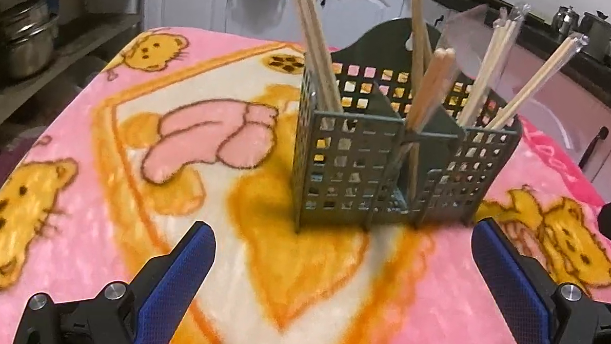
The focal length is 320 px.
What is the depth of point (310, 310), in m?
0.187
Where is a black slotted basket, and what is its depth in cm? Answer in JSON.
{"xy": [349, 178], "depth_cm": 22.7}
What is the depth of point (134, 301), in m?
0.062
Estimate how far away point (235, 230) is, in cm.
22.9
